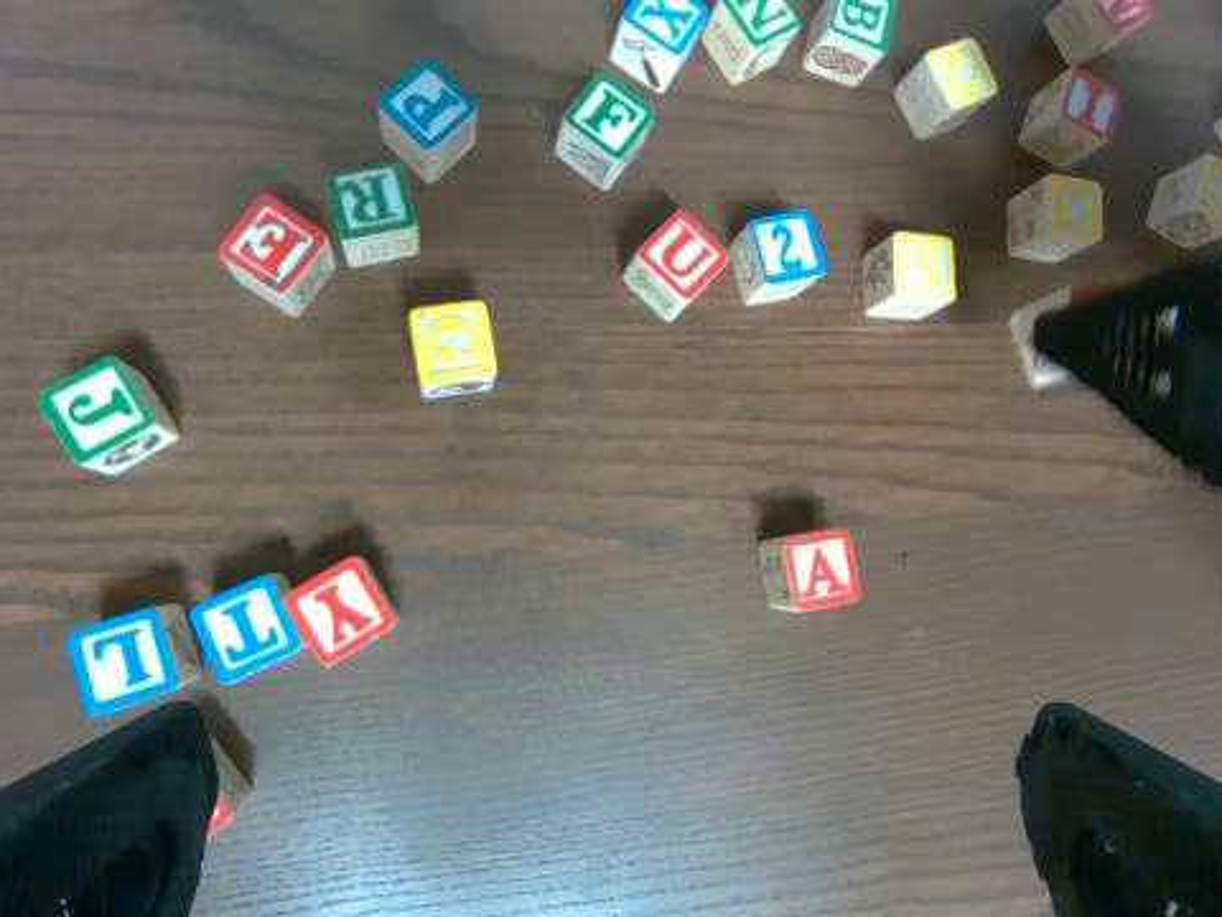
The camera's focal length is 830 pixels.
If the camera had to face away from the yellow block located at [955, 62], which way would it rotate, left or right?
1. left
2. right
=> 1.
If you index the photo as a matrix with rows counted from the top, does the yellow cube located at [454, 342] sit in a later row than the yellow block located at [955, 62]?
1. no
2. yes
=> 2.
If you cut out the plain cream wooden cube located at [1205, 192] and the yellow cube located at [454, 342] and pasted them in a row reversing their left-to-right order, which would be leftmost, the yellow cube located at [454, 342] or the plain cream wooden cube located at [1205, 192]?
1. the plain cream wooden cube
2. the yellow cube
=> 1.
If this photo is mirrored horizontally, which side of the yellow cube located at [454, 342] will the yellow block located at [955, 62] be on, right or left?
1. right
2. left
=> 2.
